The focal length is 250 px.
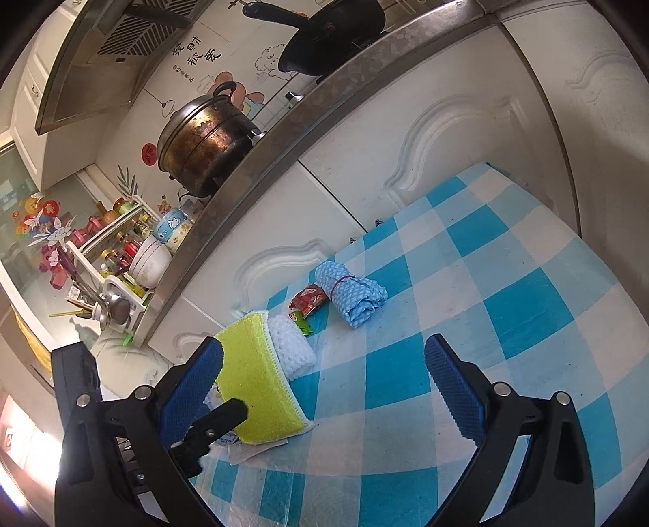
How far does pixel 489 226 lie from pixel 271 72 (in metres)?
0.844

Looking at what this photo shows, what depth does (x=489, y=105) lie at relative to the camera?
25.6cm

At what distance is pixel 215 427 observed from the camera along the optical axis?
130 mm

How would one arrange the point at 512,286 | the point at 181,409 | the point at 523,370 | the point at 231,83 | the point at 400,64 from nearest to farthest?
the point at 181,409 → the point at 523,370 → the point at 512,286 → the point at 400,64 → the point at 231,83

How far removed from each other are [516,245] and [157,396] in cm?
25.6

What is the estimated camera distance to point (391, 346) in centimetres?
20.8

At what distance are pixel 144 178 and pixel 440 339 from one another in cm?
127.4

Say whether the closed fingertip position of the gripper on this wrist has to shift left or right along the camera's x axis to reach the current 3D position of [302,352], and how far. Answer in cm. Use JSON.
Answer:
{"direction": "left", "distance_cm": 2.6}

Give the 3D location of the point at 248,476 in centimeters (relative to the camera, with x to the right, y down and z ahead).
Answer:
(-8.6, 22.8, 19.3)

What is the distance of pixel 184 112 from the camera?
1.430 feet

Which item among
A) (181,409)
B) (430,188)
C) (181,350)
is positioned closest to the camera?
(181,409)

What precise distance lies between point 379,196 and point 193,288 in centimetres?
43.8

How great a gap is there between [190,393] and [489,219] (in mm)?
277

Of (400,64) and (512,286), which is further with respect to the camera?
(400,64)

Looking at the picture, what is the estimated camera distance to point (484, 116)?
269 millimetres

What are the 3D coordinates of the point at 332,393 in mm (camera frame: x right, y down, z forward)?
(6, 119, 215)

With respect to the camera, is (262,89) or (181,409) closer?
(181,409)

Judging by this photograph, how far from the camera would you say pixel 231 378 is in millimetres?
221

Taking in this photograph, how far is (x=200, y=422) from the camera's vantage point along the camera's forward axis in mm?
124

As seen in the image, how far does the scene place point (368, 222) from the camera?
1.300 ft

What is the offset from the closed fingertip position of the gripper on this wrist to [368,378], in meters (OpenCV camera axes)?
(0.035, 0.060, 0.072)

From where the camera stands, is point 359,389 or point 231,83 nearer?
point 359,389

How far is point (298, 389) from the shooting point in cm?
25.1

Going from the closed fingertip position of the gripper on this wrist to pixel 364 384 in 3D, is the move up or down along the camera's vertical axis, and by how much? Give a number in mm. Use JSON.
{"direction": "down", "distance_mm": 64}

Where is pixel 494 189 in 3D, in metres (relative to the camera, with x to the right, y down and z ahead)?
(0.196, -0.093, 0.233)

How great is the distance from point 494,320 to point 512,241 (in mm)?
81

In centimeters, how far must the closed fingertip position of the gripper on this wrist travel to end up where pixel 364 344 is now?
11.8
